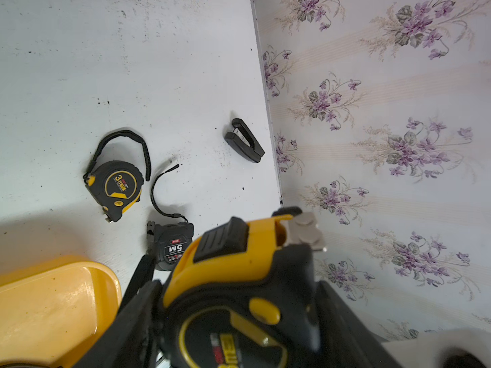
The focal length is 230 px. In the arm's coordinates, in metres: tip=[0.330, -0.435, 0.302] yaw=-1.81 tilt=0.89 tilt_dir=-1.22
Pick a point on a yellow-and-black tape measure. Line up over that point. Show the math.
Yellow-and-black tape measure: pixel (235, 265)
Where the gripper would land: (241, 291)
Gap right in the image: about -0.015 m
Gap up in the image: about 0.019 m
Image right, in the arm's axes = (cos(yaw), sin(yaw)) = (cos(-1.81), sin(-1.81)) = (-0.237, -0.972)
Image up, in the arm's axes = (-sin(yaw), cos(yaw)) = (0.972, -0.237)
Move = gap right * image right + gap up * image up = -0.015 * (-0.237, -0.972) + 0.019 * (0.972, -0.237) = (0.022, 0.010) m
New position = tip + move = (0.330, -0.435) + (0.022, 0.010) = (0.352, -0.425) m
Distance to move = sqrt(0.022^2 + 0.010^2) = 0.024 m
Already lined up (within 0.02 m)? 0.024 >= 0.02, so no
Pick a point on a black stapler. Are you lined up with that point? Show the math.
Black stapler: pixel (244, 140)
Where the gripper would land: (241, 291)
Gap right in the image: about 0.292 m
Gap up in the image: about 0.089 m
Image right, in the arm's axes = (cos(yaw), sin(yaw)) = (cos(-1.81), sin(-1.81)) = (-0.237, -0.972)
Image up, in the arm's axes = (-sin(yaw), cos(yaw)) = (0.972, -0.237)
Move = gap right * image right + gap up * image up = 0.292 * (-0.237, -0.972) + 0.089 * (0.972, -0.237) = (0.017, -0.305) m
New position = tip + move = (0.330, -0.435) + (0.017, -0.305) = (0.347, -0.740) m
Distance to move = sqrt(0.017^2 + (-0.305)^2) = 0.305 m
Lined up (within 0.02 m)? 0.305 >= 0.02, so no
